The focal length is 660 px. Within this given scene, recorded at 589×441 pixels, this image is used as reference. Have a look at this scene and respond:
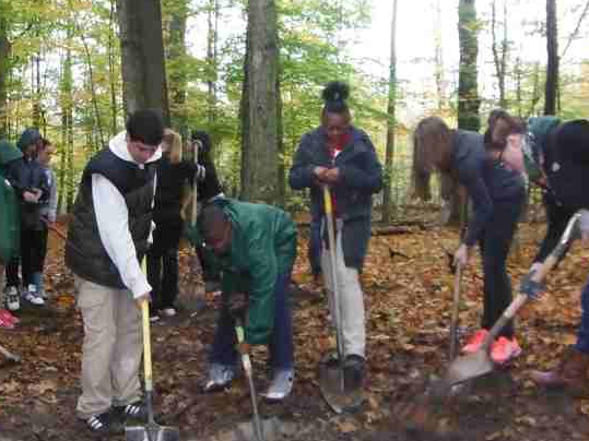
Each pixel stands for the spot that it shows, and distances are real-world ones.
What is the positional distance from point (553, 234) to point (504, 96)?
11.4m

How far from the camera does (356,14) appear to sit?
1872cm

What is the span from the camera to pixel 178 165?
21.0 ft

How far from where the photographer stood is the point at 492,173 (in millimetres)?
4802

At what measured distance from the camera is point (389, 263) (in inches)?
378

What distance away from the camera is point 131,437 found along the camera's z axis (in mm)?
3956

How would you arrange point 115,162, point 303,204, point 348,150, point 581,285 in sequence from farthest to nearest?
1. point 303,204
2. point 581,285
3. point 348,150
4. point 115,162

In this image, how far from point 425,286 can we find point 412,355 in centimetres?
253

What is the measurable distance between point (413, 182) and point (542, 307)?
2.85 m

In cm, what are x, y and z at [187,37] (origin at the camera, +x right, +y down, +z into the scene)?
(-314, -536, 1880)

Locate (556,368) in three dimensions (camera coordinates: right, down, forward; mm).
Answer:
(1822, 1025, 4750)

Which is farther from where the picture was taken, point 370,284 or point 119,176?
point 370,284

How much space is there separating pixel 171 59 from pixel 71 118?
27.3 feet

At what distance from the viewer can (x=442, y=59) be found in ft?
79.6

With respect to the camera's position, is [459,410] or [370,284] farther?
[370,284]

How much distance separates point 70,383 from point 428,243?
747 centimetres

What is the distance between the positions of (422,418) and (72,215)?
8.52 feet

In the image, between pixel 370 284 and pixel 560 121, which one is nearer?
pixel 560 121

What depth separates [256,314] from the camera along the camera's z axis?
4356mm

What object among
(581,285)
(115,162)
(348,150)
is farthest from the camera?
(581,285)

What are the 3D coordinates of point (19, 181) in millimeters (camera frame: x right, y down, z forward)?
(-2882, -407, 6709)

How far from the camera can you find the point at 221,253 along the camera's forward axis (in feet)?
14.3

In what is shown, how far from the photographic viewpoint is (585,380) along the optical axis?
4.61 metres
